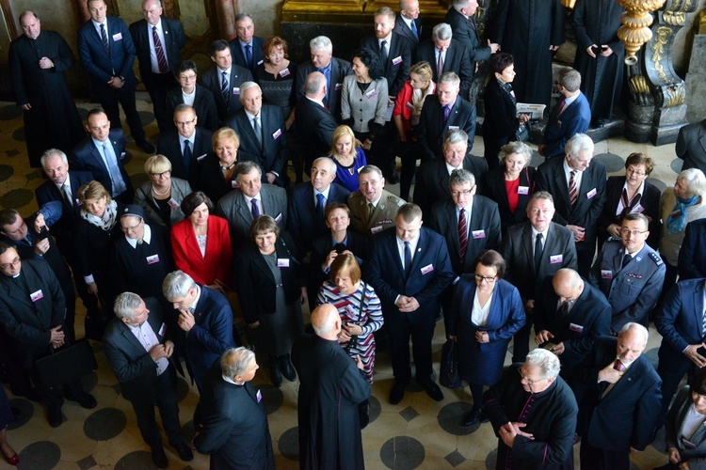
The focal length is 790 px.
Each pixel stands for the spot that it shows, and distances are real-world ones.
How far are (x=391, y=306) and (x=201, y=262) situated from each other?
1430mm

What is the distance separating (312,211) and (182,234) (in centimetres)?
98

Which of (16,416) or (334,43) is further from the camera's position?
(334,43)

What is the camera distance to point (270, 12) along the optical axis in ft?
30.0

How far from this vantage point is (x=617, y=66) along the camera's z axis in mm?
8516

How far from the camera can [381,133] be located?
7.46 m

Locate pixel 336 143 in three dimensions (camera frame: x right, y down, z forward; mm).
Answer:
(-127, -708, 6105)

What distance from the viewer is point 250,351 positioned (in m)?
4.46

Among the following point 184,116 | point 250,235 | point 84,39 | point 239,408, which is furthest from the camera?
point 84,39

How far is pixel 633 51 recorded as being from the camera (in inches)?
139

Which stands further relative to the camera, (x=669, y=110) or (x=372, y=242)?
(x=669, y=110)

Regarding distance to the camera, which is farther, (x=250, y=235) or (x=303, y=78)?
(x=303, y=78)

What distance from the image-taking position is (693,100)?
886cm

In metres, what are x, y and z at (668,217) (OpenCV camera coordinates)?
(2.30, -0.13, 5.77)

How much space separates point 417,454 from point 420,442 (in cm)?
11

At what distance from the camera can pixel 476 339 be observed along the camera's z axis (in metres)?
5.27

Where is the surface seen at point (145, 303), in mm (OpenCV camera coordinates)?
(-1345, 442, 5133)

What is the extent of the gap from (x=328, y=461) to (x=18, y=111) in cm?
729

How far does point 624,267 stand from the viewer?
207 inches

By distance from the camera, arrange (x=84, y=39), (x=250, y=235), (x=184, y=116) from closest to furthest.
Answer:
(x=250, y=235), (x=184, y=116), (x=84, y=39)

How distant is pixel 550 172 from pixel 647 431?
2118mm

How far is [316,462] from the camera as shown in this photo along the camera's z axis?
4941 mm

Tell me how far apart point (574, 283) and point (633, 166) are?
4.43 feet
